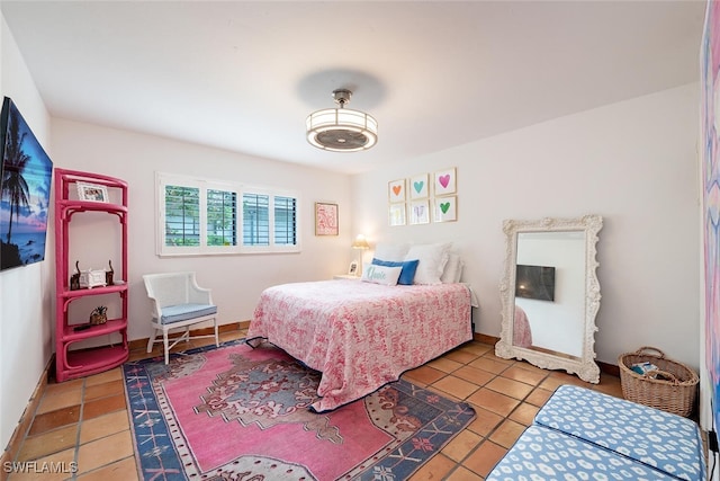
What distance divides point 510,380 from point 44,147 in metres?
4.54

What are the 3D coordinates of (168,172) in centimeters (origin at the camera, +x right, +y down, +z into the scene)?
(-229, -81, 353)

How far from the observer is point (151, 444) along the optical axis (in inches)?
67.4

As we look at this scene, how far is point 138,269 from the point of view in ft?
10.9

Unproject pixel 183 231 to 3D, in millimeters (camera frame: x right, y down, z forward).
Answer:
(-2174, -111, 3645)

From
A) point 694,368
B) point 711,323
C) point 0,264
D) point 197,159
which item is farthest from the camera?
point 197,159

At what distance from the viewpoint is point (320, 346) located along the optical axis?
235cm

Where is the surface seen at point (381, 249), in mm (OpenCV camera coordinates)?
(310, 127, 4176)

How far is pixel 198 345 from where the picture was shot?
337 cm

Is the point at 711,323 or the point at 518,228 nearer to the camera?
the point at 711,323

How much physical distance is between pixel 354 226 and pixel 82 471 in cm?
430

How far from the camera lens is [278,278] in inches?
176

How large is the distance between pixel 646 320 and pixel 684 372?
44cm

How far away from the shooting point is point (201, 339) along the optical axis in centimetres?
355

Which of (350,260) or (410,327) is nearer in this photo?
(410,327)

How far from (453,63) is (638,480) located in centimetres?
228

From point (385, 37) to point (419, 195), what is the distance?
8.52 ft

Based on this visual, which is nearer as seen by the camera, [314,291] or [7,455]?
[7,455]

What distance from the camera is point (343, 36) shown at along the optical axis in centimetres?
178

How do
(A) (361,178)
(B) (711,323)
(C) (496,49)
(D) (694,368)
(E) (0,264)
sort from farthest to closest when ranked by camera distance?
(A) (361,178)
(D) (694,368)
(C) (496,49)
(E) (0,264)
(B) (711,323)

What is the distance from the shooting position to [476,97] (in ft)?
8.30

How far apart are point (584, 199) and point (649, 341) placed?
1313 millimetres

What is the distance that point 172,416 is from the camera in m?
1.98
